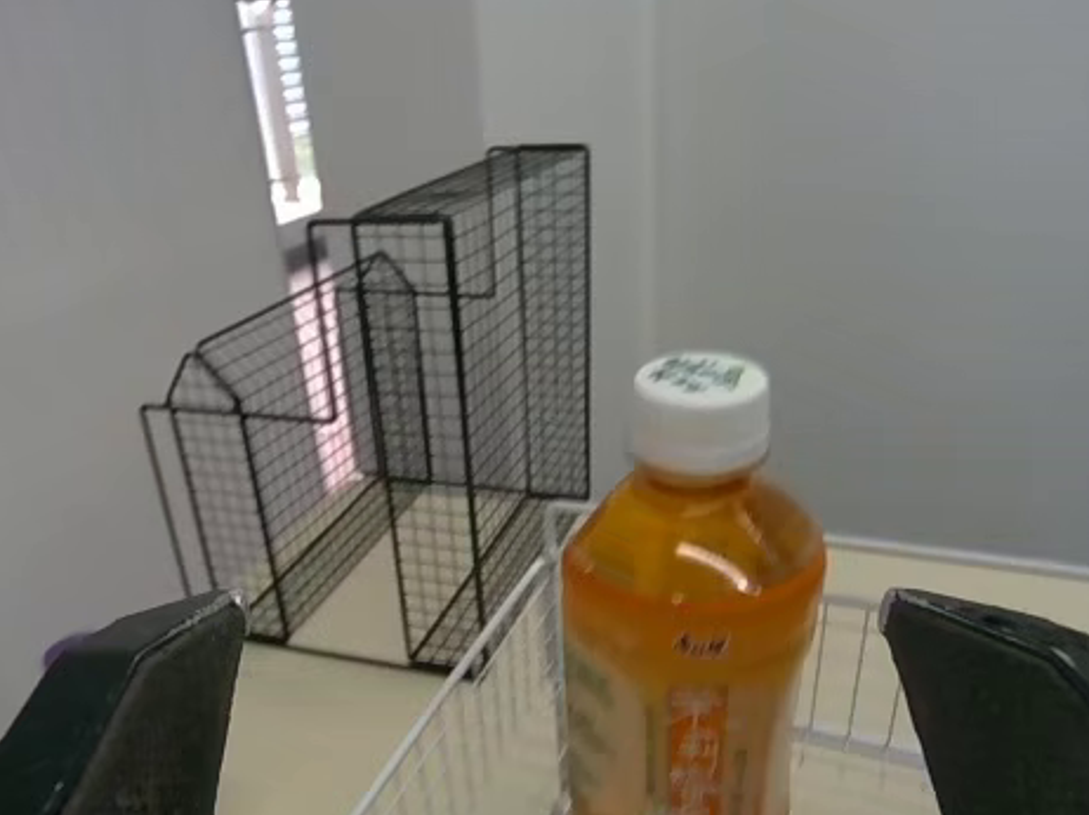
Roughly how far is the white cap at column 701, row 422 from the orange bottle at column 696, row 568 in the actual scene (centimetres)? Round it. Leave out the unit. 3
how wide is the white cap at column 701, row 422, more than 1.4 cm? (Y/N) Y.
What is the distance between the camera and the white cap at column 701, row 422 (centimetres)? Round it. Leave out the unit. 18
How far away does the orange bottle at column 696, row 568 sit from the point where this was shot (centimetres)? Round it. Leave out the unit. 19
